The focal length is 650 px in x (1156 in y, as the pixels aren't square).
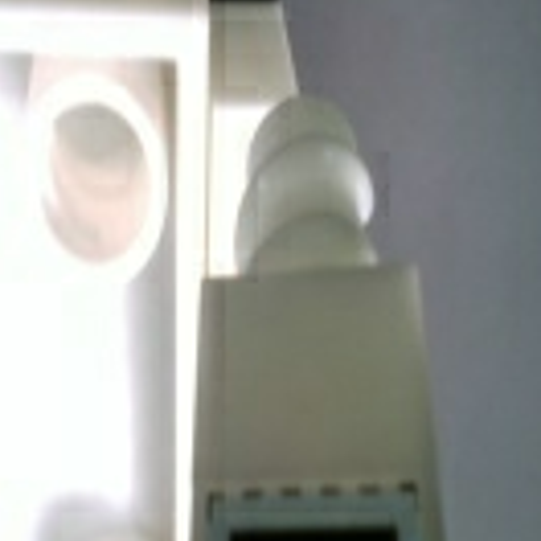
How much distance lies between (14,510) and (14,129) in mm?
80

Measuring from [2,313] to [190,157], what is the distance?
0.077 metres

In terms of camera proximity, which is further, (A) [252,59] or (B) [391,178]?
(B) [391,178]

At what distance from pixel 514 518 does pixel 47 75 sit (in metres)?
0.208

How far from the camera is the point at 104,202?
16.4 cm

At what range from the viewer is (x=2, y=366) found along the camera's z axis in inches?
7.69

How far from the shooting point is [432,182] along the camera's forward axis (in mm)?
199

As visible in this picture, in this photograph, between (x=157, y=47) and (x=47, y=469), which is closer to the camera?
(x=157, y=47)

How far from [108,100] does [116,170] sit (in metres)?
0.030

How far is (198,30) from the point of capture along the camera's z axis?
0.136 metres

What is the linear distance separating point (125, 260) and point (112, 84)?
0.087ft

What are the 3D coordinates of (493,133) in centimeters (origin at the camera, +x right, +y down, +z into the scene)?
(6.7, -2.3, 19.6)

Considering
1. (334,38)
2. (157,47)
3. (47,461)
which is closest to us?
(157,47)

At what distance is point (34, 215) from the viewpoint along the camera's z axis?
149 millimetres

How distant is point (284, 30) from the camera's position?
0.540 ft

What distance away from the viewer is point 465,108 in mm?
191

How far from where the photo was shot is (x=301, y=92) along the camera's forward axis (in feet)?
0.594

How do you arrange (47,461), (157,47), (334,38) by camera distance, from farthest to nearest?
1. (47,461)
2. (334,38)
3. (157,47)

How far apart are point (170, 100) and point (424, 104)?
0.078 m

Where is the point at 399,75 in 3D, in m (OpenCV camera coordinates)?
(0.037, -0.031, 0.184)

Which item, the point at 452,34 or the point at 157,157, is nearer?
the point at 157,157

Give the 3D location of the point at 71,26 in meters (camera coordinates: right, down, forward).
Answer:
(-0.040, -0.028, 0.131)

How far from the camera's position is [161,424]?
20.6 centimetres
